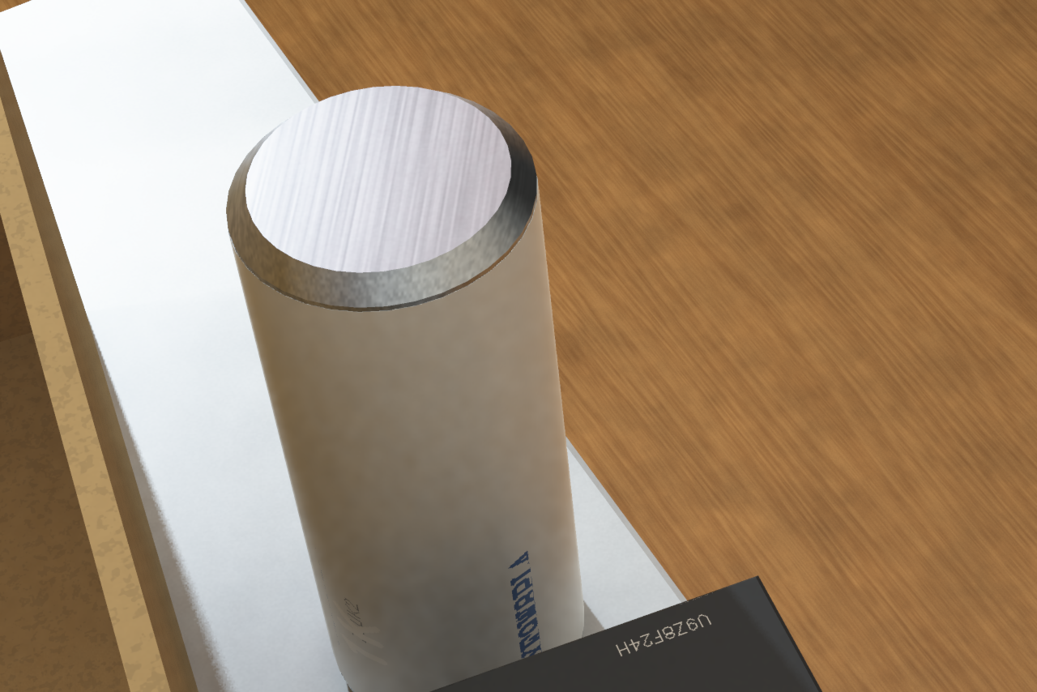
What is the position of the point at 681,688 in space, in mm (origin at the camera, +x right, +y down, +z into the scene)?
(27, 57, 392)

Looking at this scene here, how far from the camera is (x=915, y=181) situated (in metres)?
1.736

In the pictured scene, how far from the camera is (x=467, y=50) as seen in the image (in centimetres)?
187.8

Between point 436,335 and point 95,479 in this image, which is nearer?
point 95,479

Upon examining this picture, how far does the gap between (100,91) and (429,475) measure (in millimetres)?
246

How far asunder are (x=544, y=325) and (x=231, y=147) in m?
0.211

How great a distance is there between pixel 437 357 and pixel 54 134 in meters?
0.251

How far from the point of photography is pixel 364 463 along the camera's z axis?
409mm

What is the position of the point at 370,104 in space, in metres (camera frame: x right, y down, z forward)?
(-0.026, -0.042, 0.405)

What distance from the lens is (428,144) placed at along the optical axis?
397mm

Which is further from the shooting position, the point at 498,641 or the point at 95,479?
the point at 498,641

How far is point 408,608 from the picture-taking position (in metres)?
0.441

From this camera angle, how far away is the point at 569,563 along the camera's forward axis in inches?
18.13

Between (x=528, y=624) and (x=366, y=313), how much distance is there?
0.099 meters

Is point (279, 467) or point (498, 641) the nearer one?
point (498, 641)

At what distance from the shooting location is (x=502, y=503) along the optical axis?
424 mm

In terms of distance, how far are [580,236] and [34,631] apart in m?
1.246

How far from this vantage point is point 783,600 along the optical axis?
1494mm

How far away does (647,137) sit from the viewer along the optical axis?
1792 mm

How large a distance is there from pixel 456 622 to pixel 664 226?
129.6 centimetres

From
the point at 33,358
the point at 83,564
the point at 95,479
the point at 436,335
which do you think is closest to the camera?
the point at 95,479

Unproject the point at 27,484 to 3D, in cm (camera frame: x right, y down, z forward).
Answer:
(-11.0, 3.1, 52.6)

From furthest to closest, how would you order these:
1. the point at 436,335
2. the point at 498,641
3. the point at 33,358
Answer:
the point at 33,358, the point at 498,641, the point at 436,335
